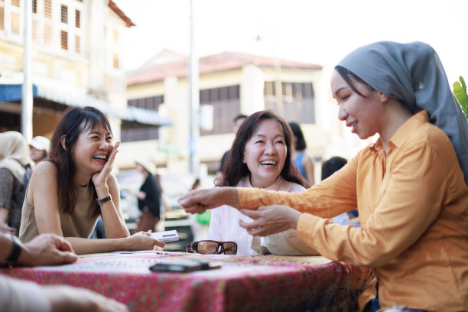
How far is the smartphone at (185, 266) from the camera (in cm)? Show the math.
Edges: (148, 268), (221, 264)
Actual size across the line of sight ≈ 21.9 cm
Apparent size = √((221 − 148)² + (268 − 264)²) = 73 px
Focal length ≈ 490 px
Depth = focal length × actual size ÷ apparent size = 490 × 21.9 ÷ 73 = 147.0 cm
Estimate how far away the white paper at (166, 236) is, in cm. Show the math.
Edges: (151, 236), (178, 233)
Actual size across the line of sight ≈ 15.1 cm
Apparent size = √((178 − 151)² + (236 − 233)²) = 27 px
Depth = focal length × actual size ÷ apparent size = 490 × 15.1 ÷ 27 = 274.0 cm
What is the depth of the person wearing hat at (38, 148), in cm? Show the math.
Edges: (37, 135), (37, 163)
Actual size across the line of sight ≈ 33.4 cm
Apparent size = 163 − 135 = 28 px
Depth = focal length × actual size ÷ apparent size = 490 × 33.4 ÷ 28 = 584.5 cm
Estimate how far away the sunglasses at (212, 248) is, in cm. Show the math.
Edges: (187, 246), (237, 247)
Actual size across the line of sight ≈ 26.9 cm
Apparent size = √((237 − 187)² + (247 − 246)²) = 50 px
Depth = focal length × actual size ÷ apparent size = 490 × 26.9 ÷ 50 = 263.6 cm
